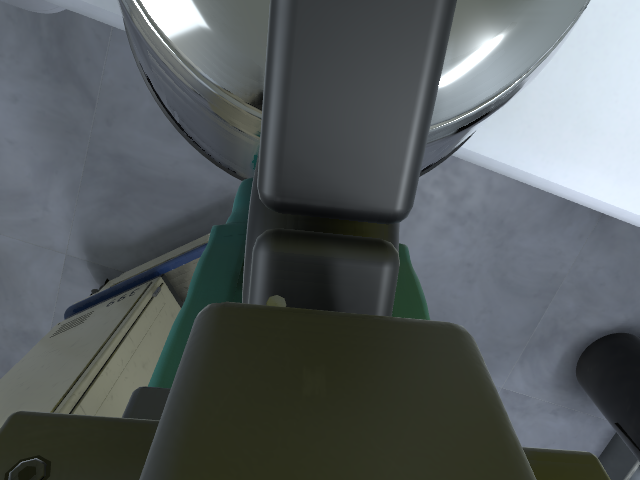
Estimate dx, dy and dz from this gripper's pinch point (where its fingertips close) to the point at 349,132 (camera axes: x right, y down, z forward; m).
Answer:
(0.008, -0.002, -0.106)

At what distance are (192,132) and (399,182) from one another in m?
0.10

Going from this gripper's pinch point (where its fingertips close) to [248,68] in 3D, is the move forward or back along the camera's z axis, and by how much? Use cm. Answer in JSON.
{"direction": "back", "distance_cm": 9.1}

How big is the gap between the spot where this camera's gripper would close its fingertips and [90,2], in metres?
0.21

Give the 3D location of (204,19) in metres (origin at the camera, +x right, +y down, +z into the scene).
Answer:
(-0.019, -0.036, 0.074)

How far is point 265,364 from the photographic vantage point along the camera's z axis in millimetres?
43

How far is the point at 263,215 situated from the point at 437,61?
0.126ft

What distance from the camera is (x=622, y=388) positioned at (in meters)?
1.09

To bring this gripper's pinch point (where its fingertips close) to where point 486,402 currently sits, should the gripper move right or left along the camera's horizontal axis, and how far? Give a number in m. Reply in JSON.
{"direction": "right", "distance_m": 0.019}

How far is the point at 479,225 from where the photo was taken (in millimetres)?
1125

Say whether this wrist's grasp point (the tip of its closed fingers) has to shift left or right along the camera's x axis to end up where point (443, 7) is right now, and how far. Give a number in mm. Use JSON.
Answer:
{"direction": "right", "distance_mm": 19}

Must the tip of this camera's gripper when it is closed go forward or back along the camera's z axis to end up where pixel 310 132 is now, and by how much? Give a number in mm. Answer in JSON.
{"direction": "back", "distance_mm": 106}

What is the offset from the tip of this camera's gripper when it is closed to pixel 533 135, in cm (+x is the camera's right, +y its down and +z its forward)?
(14.3, -5.5, 13.0)

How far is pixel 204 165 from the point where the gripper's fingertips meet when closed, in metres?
0.94

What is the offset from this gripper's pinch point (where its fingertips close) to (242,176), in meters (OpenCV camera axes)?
(-0.027, -0.012, 0.015)

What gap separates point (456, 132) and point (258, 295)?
53 mm

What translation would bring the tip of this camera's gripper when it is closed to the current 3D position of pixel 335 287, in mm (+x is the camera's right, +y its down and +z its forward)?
(6, 20, -97)

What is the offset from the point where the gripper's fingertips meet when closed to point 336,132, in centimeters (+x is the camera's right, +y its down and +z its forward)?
(0.6, -0.2, -10.6)

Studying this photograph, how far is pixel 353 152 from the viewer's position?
63mm

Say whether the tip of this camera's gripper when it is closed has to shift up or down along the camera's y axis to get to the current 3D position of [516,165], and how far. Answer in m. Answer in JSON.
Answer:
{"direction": "up", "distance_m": 0.037}
